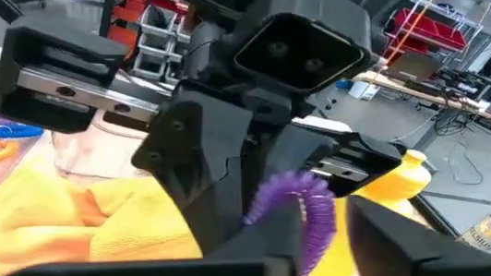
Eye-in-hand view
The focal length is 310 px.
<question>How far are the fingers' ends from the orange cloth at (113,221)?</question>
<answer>25.0 centimetres.</answer>
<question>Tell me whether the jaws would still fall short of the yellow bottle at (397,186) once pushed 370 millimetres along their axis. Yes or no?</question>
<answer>no</answer>
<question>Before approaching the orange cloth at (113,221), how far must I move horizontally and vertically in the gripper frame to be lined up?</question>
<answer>To center the orange cloth at (113,221) on the tool axis, the gripper moves 17.4 centimetres to the left and 9.9 centimetres down.</answer>
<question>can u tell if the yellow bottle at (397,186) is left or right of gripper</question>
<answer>The answer is right.</answer>
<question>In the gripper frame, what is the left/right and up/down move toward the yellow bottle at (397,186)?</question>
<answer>It's 8.2 centimetres to the right and 6.5 centimetres down.</answer>
